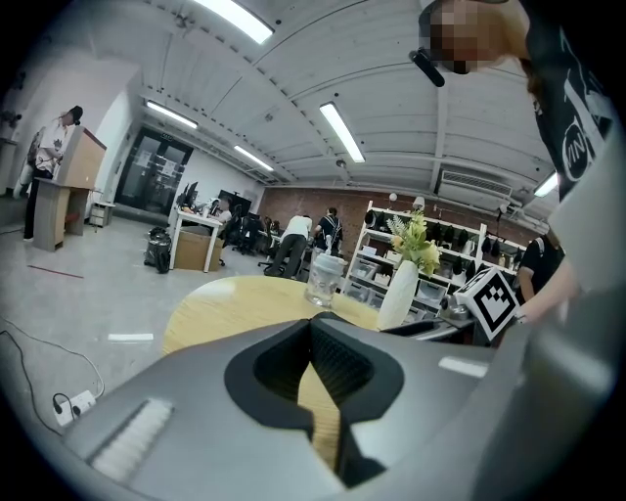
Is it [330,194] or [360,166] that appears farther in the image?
[330,194]

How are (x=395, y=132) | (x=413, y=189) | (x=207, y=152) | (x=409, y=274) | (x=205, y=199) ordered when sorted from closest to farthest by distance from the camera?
1. (x=409, y=274)
2. (x=395, y=132)
3. (x=413, y=189)
4. (x=207, y=152)
5. (x=205, y=199)

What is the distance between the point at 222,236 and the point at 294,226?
1354 millimetres

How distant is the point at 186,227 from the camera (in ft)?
6.547

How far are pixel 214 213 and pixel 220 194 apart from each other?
1976mm

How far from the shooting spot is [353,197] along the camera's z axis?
3.825 meters

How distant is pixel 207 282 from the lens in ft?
5.800

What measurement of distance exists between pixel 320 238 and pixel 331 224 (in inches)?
12.65

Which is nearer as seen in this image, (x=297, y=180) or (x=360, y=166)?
(x=360, y=166)

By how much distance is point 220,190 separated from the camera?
4.527 m

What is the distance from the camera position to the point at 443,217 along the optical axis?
253.8 centimetres

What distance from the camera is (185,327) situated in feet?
0.531

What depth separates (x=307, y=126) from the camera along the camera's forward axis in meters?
2.277

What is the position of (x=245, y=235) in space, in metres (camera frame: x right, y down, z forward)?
(-1.900, -0.374, 4.111)

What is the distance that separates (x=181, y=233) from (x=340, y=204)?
367.1cm

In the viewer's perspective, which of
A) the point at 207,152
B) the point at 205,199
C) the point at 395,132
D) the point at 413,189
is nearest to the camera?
the point at 395,132

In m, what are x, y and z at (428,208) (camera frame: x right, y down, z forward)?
(2.681, -0.884, 2.742)

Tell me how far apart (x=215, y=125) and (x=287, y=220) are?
137.11 inches

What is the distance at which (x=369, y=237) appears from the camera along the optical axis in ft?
10.852

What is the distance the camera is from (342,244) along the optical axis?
3751mm

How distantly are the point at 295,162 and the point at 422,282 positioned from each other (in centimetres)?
413.0

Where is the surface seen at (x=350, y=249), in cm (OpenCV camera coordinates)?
(102.1, 2.4, 361.6)
